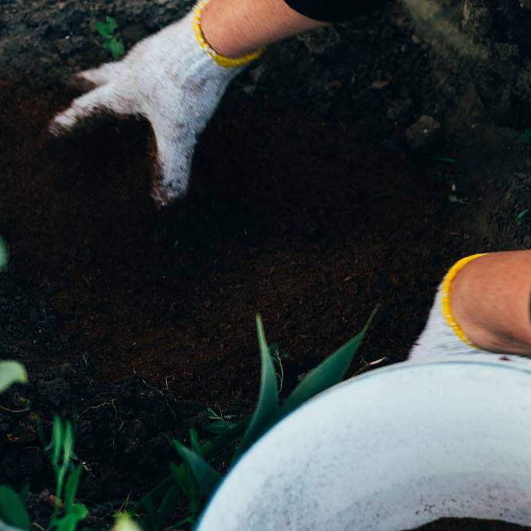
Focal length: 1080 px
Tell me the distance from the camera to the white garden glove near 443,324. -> 100.6 cm
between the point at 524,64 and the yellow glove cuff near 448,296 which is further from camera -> the point at 524,64
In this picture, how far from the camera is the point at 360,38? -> 129.3 cm
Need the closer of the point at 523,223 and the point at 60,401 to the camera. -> the point at 60,401
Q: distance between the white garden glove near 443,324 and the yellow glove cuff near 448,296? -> 2.7 cm
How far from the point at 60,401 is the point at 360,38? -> 57.7 cm
